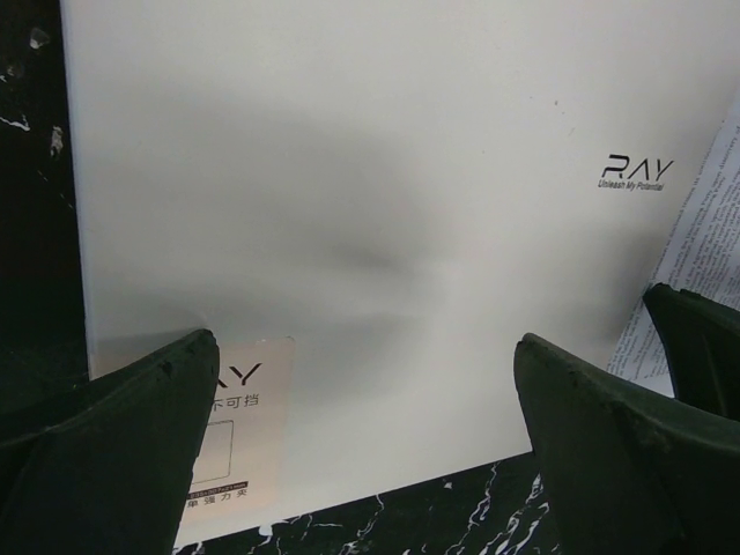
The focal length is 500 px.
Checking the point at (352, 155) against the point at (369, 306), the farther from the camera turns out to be the point at (369, 306).
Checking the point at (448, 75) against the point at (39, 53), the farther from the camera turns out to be the point at (448, 75).
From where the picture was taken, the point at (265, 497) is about 201 millimetres away.
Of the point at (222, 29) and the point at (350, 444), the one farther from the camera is the point at (350, 444).
